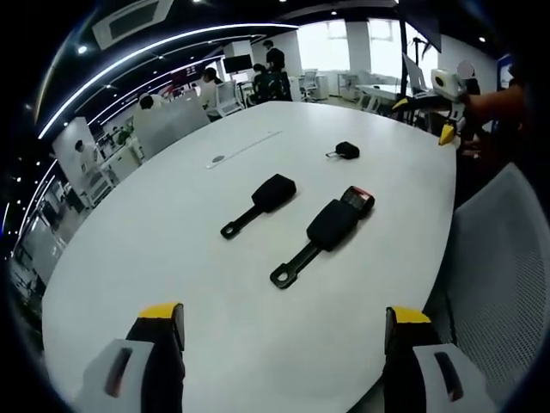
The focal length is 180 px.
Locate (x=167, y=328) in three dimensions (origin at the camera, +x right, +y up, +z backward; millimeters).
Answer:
(-59, -54, -66)

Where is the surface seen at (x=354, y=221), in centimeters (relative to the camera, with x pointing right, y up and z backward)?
(10.4, -0.2, -25.6)

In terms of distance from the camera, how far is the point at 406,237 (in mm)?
244

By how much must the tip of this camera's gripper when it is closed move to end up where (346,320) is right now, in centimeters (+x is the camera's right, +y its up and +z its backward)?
(7.2, -6.1, -7.1)

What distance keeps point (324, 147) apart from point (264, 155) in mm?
166

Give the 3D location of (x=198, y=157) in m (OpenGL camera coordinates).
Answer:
(-0.298, 0.222, -0.562)

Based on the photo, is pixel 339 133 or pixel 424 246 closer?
pixel 424 246

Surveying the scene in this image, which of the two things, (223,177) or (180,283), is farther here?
(223,177)

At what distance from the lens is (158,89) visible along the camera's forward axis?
2.555 metres

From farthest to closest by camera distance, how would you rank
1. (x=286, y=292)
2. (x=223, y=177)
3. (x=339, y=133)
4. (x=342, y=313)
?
1. (x=339, y=133)
2. (x=223, y=177)
3. (x=286, y=292)
4. (x=342, y=313)

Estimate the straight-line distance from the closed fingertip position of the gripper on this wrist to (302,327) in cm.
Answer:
10.3

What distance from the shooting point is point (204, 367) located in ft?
0.526

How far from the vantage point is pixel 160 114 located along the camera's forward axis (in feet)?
2.555

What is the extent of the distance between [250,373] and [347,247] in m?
0.216

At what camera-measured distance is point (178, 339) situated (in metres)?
0.070

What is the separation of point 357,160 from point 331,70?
4.665m

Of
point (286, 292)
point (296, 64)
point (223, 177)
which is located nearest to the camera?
point (286, 292)

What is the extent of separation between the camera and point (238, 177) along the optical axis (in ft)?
1.375

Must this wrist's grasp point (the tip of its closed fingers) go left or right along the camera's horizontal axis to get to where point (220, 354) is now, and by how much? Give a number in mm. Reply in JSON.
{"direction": "left", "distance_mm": 84}

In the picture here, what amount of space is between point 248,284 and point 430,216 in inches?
13.16

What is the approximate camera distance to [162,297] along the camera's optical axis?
23.5 centimetres

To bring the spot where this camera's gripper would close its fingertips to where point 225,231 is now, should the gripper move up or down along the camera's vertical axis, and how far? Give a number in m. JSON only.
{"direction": "up", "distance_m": 0.039}

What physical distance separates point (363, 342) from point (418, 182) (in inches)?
13.65

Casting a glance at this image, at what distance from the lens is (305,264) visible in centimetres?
24.6

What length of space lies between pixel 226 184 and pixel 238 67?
3556 mm

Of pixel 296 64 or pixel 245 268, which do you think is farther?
pixel 296 64

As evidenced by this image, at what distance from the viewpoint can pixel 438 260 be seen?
20.4cm
